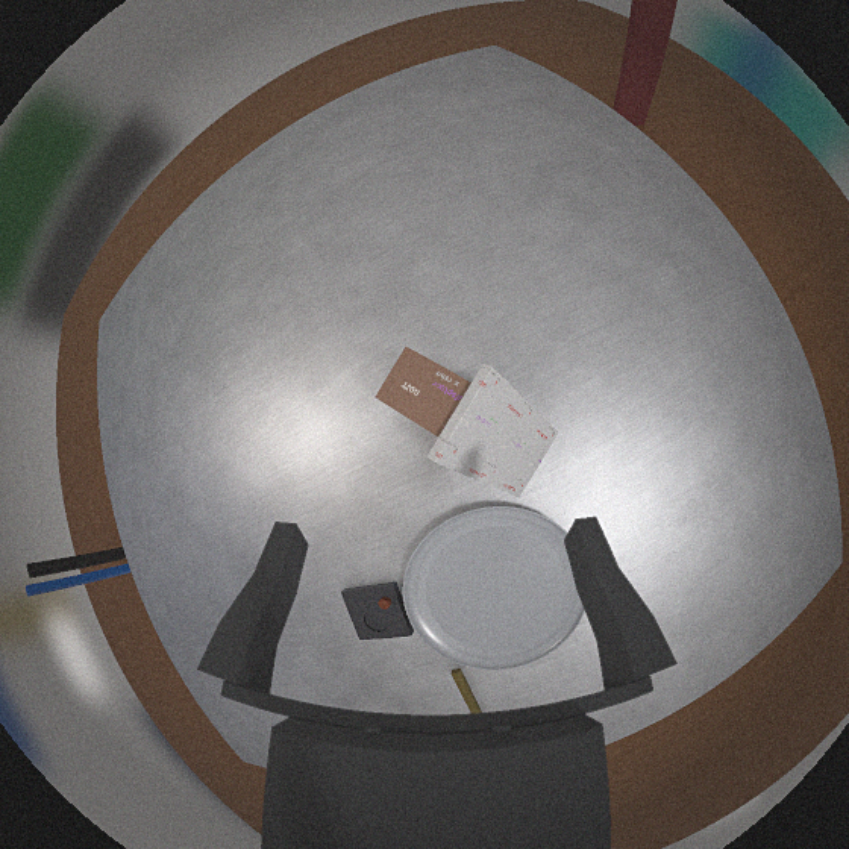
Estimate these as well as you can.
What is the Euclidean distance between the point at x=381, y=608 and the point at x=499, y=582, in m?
0.126

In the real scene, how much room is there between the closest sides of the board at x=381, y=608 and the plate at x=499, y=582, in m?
0.006

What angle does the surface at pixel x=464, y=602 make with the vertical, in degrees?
90

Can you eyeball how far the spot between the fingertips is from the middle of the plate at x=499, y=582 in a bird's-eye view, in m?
0.113

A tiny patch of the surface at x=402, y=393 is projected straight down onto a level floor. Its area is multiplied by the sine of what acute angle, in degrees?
90

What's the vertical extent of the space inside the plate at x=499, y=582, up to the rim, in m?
0.011

